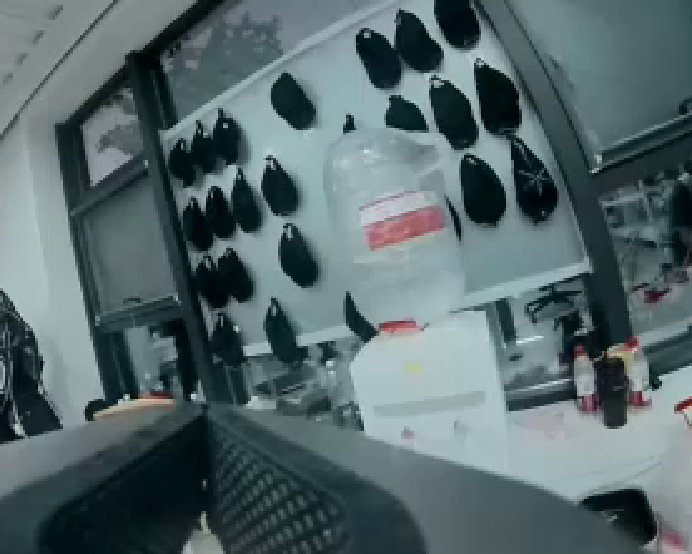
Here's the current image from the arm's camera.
Operator: Hey, which is nearer the camera, the surface at (256, 266) or the surface at (402, 251)?
A) the surface at (402, 251) B) the surface at (256, 266)
Robot: A)
Operator: Hey, which is nearer the camera, the surface at (81, 394) or the surface at (312, 307)?
A) the surface at (81, 394) B) the surface at (312, 307)
Robot: B)
Operator: Give me the range from the camera to the surface at (131, 131).
A) 0.9 m B) 1.9 m C) 0.2 m D) 0.4 m
Robot: B)
Operator: Estimate the distance between the camera and the surface at (129, 169).
A) 1.8 m B) 1.0 m
Robot: A)
Operator: What distance is the surface at (224, 219) from the camera at?
A) 0.9 m B) 3.3 m C) 1.7 m
Robot: C)
